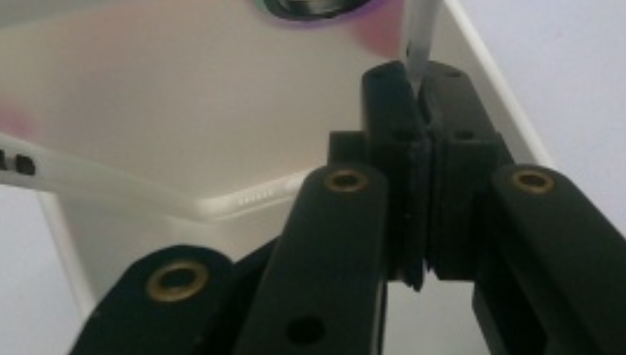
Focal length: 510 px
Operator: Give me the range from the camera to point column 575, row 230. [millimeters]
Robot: It's roughly 66 millimeters from the lens.
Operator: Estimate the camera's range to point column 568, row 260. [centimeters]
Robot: Estimated at 6.1 centimeters.
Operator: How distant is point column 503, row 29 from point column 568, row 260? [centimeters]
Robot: Estimated: 16.9 centimeters.
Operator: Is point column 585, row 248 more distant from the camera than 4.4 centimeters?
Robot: yes
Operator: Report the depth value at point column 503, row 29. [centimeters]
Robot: I'd estimate 20.5 centimeters.
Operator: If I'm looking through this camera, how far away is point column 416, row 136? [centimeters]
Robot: 8.7 centimeters from the camera.
